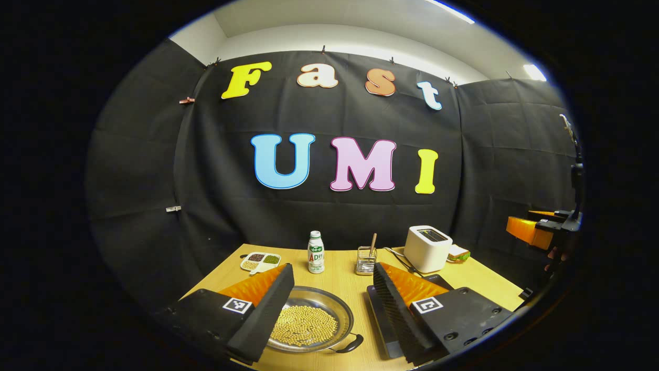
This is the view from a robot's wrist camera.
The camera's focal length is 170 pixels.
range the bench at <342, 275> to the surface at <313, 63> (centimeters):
125
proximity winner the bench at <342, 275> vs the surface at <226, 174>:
bench at <342, 275>
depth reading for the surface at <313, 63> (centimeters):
75
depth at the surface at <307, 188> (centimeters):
85
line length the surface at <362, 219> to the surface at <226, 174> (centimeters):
79
